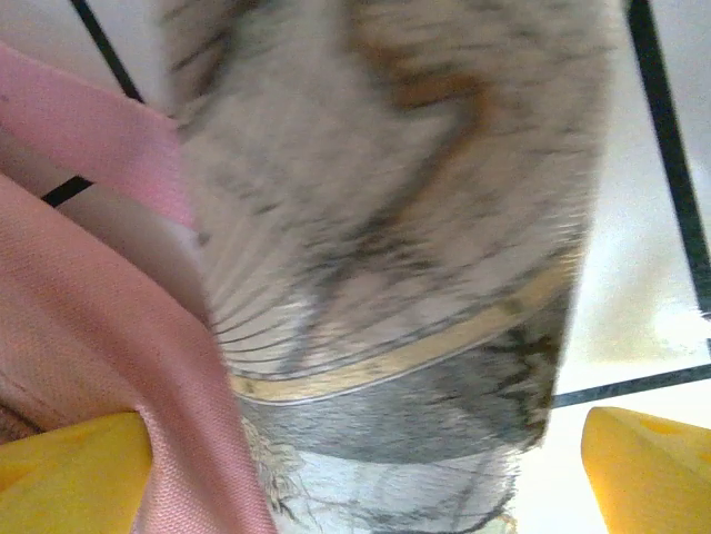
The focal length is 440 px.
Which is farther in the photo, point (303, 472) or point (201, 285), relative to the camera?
point (201, 285)

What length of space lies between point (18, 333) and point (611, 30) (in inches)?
5.75

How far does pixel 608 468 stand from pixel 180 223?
0.368 ft

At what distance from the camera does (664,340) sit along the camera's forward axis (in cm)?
9.7

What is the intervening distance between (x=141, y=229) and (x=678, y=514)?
129 mm

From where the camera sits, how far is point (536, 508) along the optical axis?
12.6 cm

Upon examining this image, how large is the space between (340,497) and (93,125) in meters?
0.107

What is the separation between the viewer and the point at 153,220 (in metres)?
0.117

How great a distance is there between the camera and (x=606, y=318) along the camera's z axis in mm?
99

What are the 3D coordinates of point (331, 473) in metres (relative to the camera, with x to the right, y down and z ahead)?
(-0.005, 0.042, 0.091)

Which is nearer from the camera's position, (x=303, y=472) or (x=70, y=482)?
(x=70, y=482)

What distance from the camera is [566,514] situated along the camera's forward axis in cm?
12.3

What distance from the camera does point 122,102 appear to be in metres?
0.105

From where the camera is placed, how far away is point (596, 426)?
0.087 meters

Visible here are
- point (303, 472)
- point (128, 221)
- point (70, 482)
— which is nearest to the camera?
point (70, 482)

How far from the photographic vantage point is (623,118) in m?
0.082

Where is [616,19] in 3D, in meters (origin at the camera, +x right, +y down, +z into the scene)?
(0.046, -0.044, 0.077)
